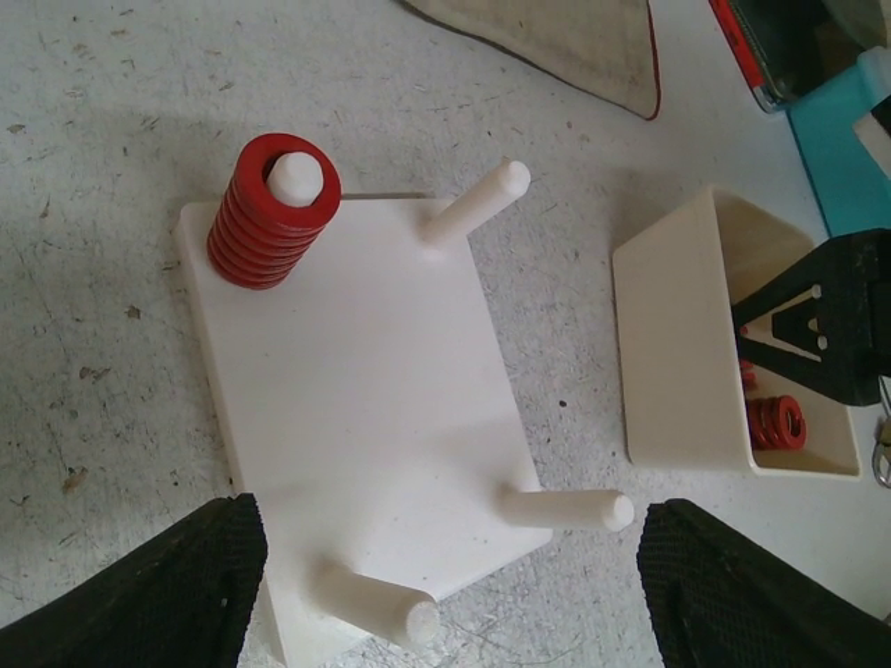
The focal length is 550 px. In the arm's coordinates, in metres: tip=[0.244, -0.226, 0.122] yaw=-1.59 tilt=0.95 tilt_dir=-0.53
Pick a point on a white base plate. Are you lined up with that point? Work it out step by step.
White base plate: at (369, 418)
Where the gripper would land, going straight down: (287, 533)
Error right in the image ≈ 0.026 m
Error up in the image ≈ 0.041 m
Image right, in the arm's axes = (cos(yaw), sin(yaw)) = (cos(-1.59), sin(-1.59)) = (-0.019, -1.000)
Image up, in the arm's axes = (-sin(yaw), cos(yaw)) = (1.000, -0.019)
Move = error right × image right + error up × image up = 0.026 × (-0.019, -1.000) + 0.041 × (1.000, -0.019) = (0.041, -0.027) m
Goal = tip + move = (0.244, -0.226) + (0.041, -0.027) = (0.285, -0.253) m
Distance to move = √(0.041² + (-0.027)²) = 0.049 m
Lined up (within 0.02 m)? 0.049 ≥ 0.02, so no
